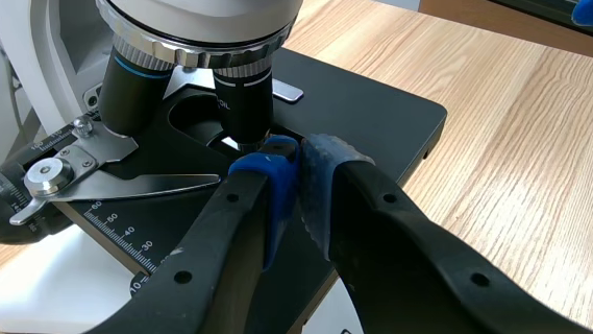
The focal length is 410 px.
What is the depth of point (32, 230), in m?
0.226
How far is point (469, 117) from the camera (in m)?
0.457
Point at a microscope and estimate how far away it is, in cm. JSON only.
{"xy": [146, 14], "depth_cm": 11.3}
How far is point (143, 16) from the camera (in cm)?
11.4
